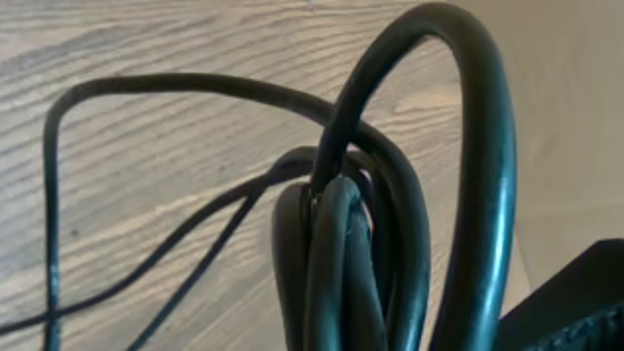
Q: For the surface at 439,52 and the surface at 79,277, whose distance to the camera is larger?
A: The farther one is the surface at 439,52.
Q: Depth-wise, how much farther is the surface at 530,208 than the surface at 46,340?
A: Close to 577 mm.
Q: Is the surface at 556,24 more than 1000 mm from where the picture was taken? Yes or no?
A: No.
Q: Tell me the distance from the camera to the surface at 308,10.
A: Estimated at 626 mm.
